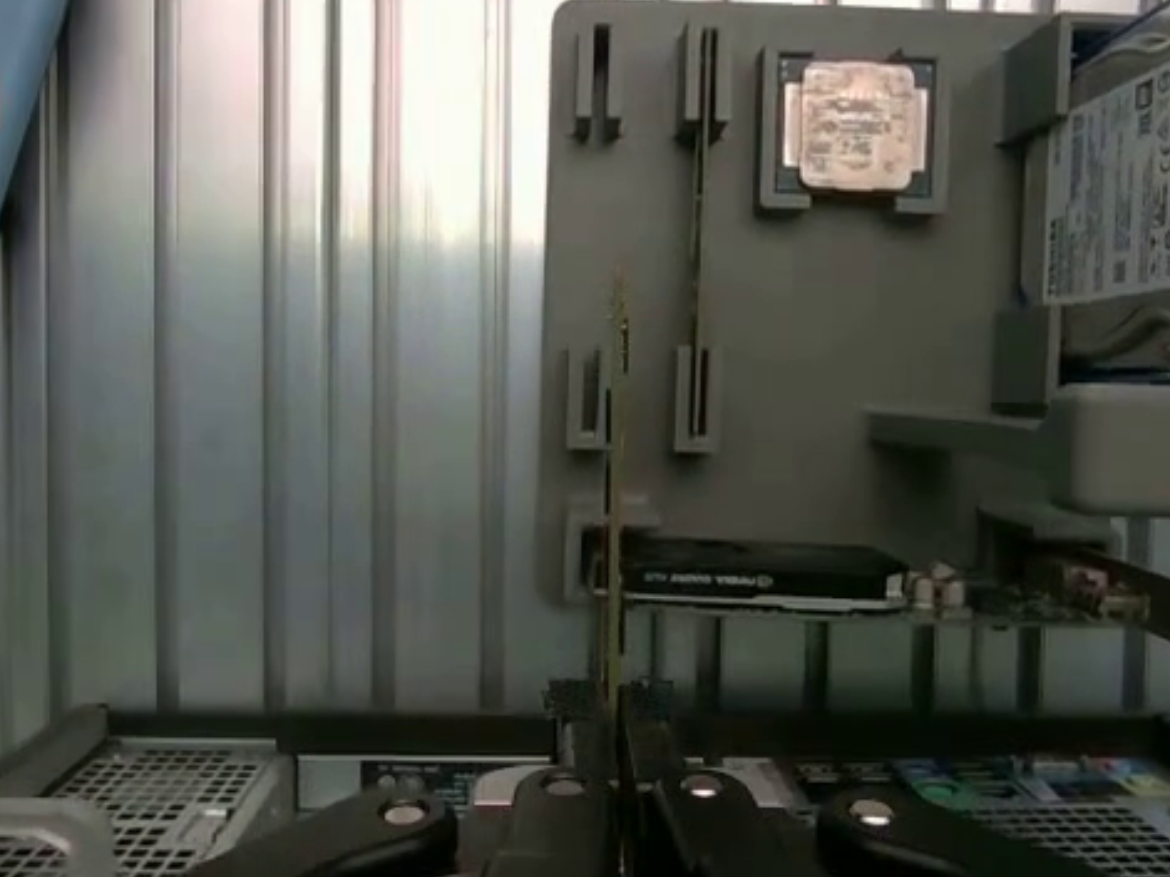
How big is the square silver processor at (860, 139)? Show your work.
True size ~ 4.3 cm
Edge pixels: (860, 63), (860, 190)
Size in the image = 190 - 63 = 127 px
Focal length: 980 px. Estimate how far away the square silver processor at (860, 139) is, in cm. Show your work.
Depth = focal length * true size / size in the image = 980 * 4.3 / 127 = 33.2 cm
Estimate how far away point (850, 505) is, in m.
0.35
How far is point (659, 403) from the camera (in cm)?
34.6
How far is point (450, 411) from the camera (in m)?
0.35
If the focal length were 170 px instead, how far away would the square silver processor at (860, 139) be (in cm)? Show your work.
Depth = focal length * true size / size in the image = 170 * 4.3 / 127 = 5.8 cm
